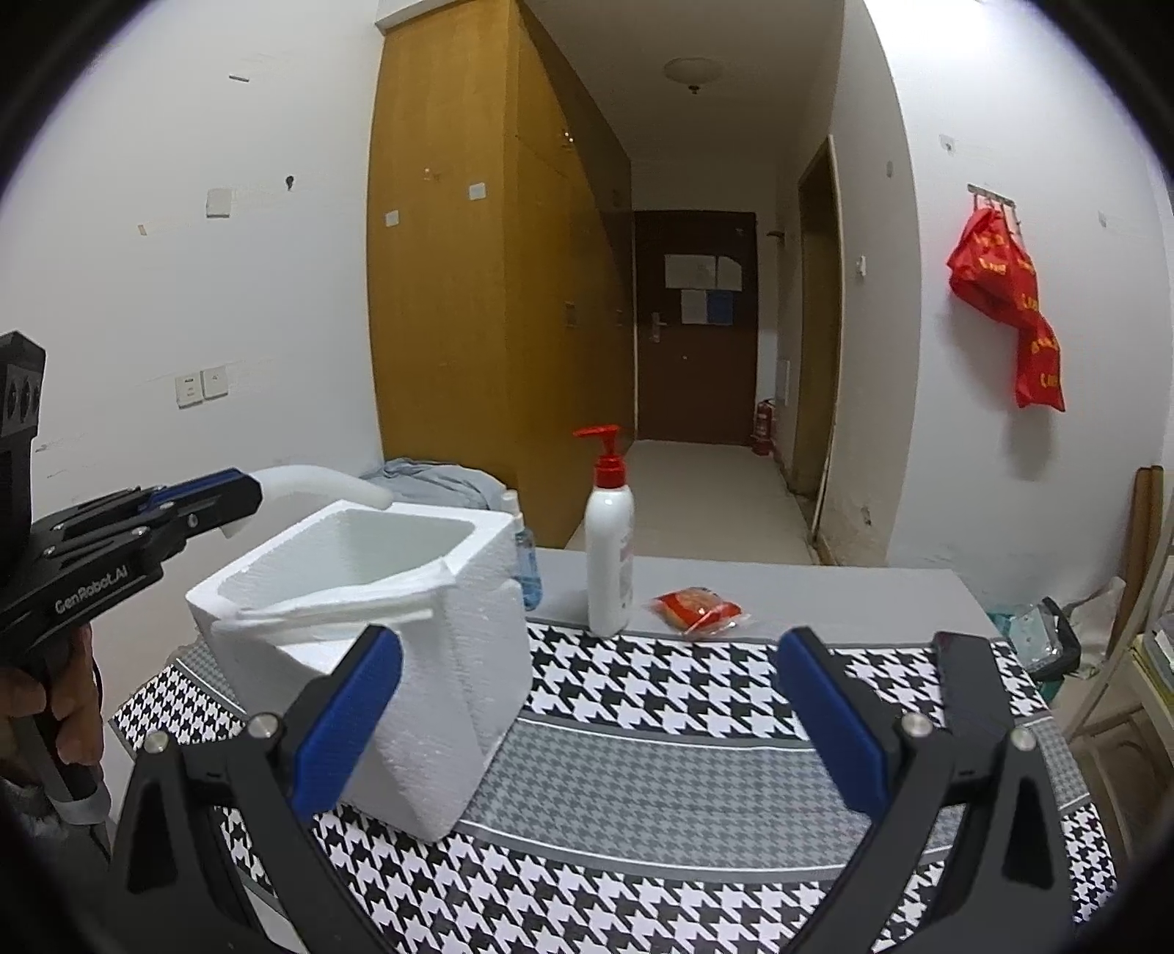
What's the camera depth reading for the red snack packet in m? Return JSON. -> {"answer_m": 0.429}
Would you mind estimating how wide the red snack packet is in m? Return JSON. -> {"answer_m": 0.072}
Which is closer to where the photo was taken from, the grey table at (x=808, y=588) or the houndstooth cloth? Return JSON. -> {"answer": "houndstooth cloth"}
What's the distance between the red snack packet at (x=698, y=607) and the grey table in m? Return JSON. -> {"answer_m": 0.158}
